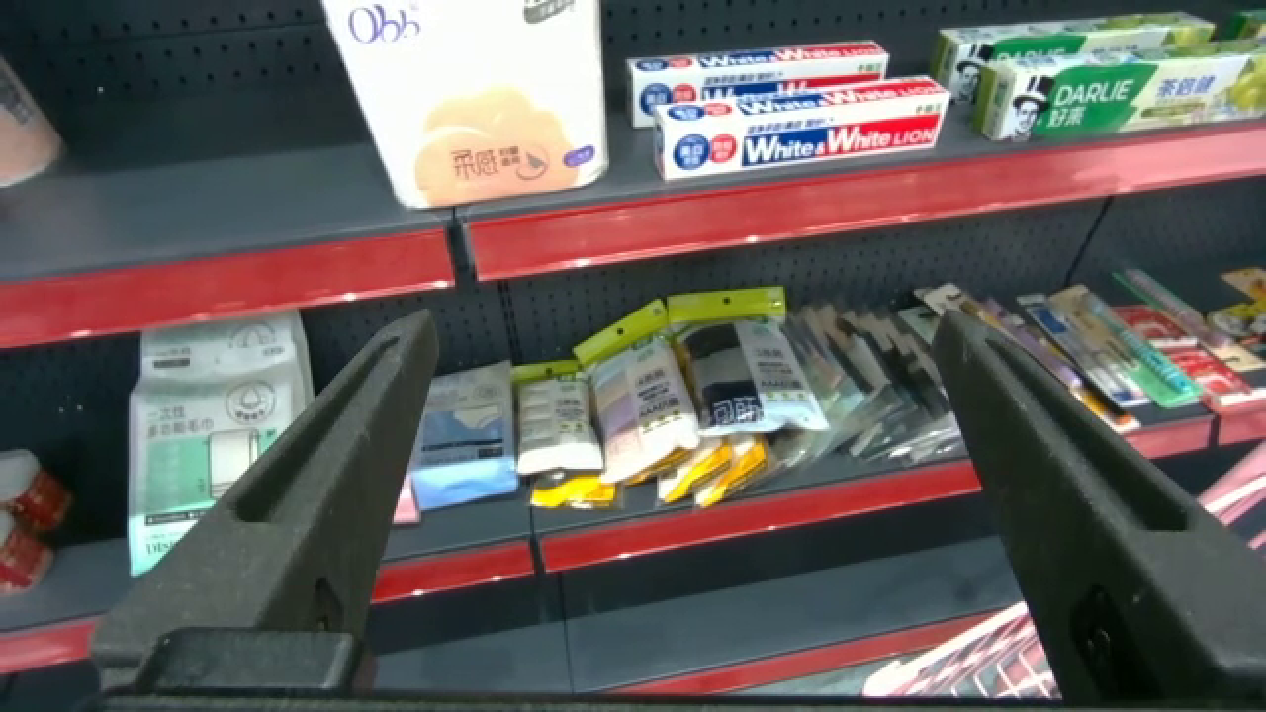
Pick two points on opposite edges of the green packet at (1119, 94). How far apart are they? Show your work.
Physical span ≈ 5.9 cm
Edge pixels: (1116, 52), (1123, 131)
Span in the image = √((1123 - 1116)² + (131 - 52)²) = 79 px
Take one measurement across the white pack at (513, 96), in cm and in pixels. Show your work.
Physical span ≈ 15.4 cm
Edge pixels: (360, 104), (603, 92)
Span in the image = √((603 - 360)² + (104 - 92)²) = 243 px
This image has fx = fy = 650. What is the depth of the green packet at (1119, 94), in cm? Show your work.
Distance = focal length × physical span / span in the image = 650 × 5.9 / 79 = 48.5 cm
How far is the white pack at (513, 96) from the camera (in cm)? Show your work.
Distance = focal length × physical span / span in the image = 650 × 15.4 / 243 = 41.2 cm
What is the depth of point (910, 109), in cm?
46.2
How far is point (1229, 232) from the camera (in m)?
1.02
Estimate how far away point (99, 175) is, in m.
0.51
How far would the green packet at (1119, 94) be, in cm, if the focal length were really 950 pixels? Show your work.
Distance = focal length × physical span / span in the image = 950 × 5.9 / 79 = 70.9 cm
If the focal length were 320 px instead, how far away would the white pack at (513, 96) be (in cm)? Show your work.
Distance = focal length × physical span / span in the image = 320 × 15.4 / 243 = 20.3 cm
